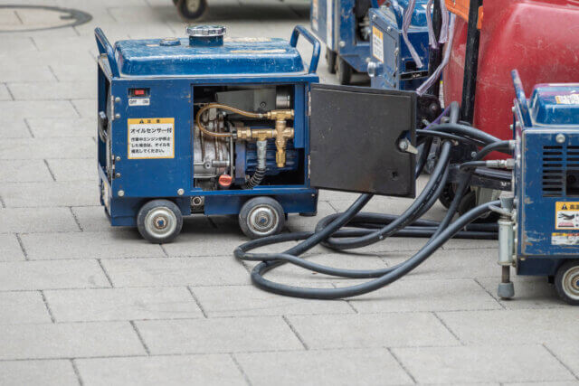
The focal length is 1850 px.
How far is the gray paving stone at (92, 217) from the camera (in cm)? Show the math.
Edge pixels: (71, 208), (113, 228)
Physical size ≈ 29.5 cm
Apparent size = √((113 − 71)² + (228 − 208)²) = 47 px
Depth = focal length × physical size / apparent size = 1850 × 29.5 / 47 = 1161.2 cm
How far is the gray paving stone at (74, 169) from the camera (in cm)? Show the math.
Edge pixels: (49, 169), (96, 168)
Physical size ≈ 35.0 cm
Apparent size = √((96 − 49)² + (169 − 168)²) = 47 px
Depth = focal length × physical size / apparent size = 1850 × 35.0 / 47 = 1377.7 cm
